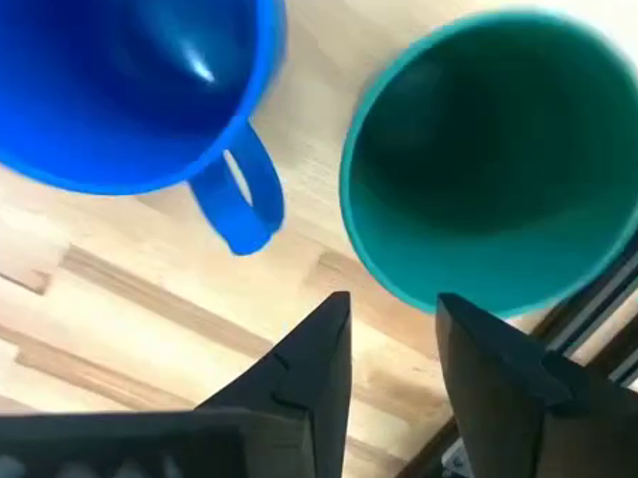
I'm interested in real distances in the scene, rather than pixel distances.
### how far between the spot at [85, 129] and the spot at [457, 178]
14.4 centimeters

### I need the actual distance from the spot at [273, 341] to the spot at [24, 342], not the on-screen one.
15.8 centimeters

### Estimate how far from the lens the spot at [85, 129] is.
14.6 centimeters

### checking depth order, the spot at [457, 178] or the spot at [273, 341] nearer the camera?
the spot at [457, 178]

